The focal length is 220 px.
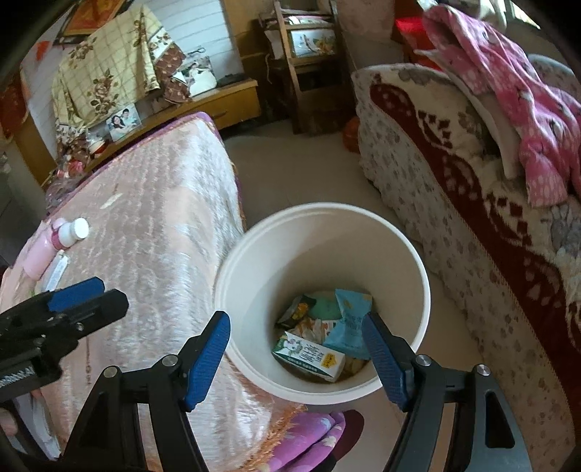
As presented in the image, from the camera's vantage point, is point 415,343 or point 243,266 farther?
point 243,266

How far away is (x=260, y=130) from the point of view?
56.26 inches

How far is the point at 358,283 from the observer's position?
426 mm

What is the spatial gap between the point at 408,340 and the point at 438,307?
431 mm

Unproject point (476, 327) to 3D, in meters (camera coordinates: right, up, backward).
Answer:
(0.496, -0.188, -0.427)

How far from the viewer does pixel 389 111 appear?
445 mm

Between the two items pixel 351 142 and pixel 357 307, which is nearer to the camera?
pixel 357 307

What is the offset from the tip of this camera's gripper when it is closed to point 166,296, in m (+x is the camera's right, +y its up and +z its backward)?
(-0.116, 0.001, -0.051)

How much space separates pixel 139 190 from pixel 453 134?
0.624 meters

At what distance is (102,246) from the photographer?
25.2 cm

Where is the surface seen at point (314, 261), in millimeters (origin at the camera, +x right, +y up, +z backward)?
(42, -7, -415)

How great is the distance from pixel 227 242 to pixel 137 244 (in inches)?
6.51

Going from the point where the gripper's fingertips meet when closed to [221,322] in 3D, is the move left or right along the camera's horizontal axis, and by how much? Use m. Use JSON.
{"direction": "left", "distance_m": 0.036}

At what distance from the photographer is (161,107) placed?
1.147m

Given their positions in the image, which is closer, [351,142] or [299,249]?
[299,249]

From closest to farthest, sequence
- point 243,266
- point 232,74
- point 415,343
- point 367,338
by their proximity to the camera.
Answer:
1. point 367,338
2. point 415,343
3. point 243,266
4. point 232,74

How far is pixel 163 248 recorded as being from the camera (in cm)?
21.6

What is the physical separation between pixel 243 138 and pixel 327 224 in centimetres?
138.7

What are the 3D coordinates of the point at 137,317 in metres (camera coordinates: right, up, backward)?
(-0.146, -0.057, -0.169)

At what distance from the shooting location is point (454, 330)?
0.487 meters

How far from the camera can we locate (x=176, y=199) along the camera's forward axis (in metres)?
0.269

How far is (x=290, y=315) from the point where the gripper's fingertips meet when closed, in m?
0.330

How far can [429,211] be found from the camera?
0.500 m

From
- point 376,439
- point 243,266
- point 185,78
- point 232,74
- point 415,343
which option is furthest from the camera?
point 232,74

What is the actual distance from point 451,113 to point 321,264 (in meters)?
0.447

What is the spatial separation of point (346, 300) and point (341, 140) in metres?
1.084

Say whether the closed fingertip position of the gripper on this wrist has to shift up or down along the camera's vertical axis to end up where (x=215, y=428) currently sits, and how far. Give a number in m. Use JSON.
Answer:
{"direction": "down", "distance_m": 0.087}
